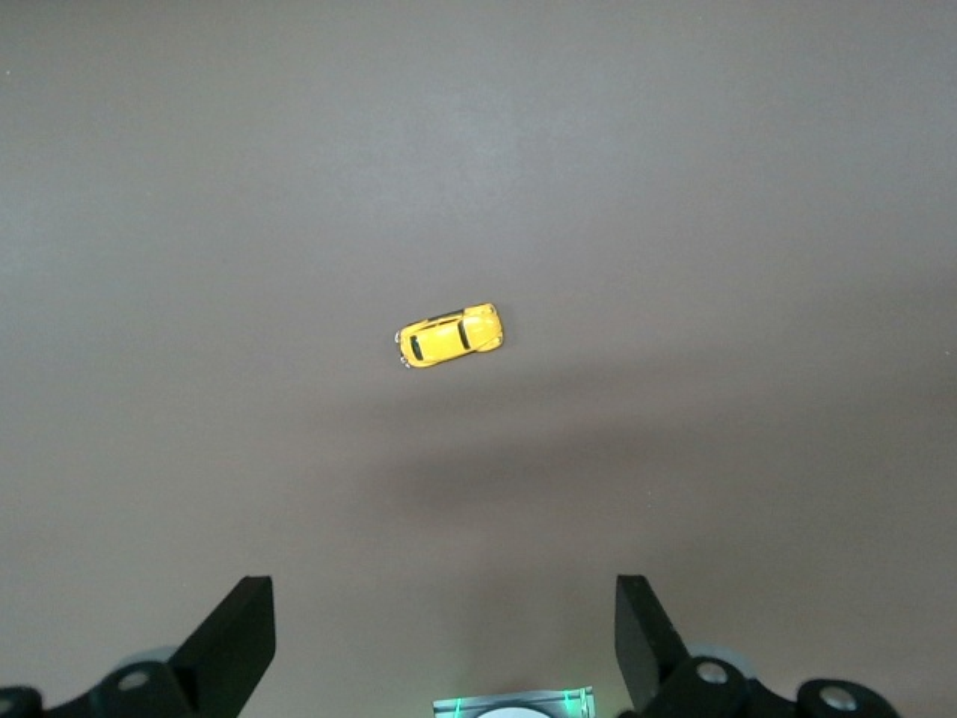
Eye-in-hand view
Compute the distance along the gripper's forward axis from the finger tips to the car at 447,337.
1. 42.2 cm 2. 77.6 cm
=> 1
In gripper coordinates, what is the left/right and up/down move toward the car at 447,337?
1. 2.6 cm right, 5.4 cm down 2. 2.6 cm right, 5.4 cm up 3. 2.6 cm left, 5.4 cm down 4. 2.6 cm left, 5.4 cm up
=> 4
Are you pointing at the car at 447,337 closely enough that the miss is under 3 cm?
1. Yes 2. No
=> 2
